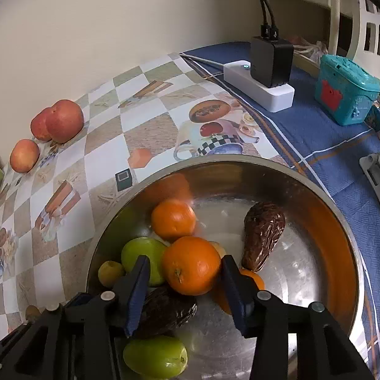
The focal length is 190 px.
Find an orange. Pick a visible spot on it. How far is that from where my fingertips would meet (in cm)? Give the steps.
Where the fingertips would meet: at (185, 264), depth ≈ 12.9 cm
Orange: at (191, 265), depth ≈ 10.7 cm
Forward = object depth − fingertip depth = 10.7 − 12.9 = -2.2 cm
Right of the fingertips ≈ 0.3 cm
Down from the fingertips ≈ -0.5 cm
Total distance = √(forward² + right² + down²) = √((-2.2)² + 0.3² + (-0.5)²) = 2.3 cm
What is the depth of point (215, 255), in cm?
11.5
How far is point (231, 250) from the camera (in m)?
0.156
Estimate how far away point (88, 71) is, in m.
0.303
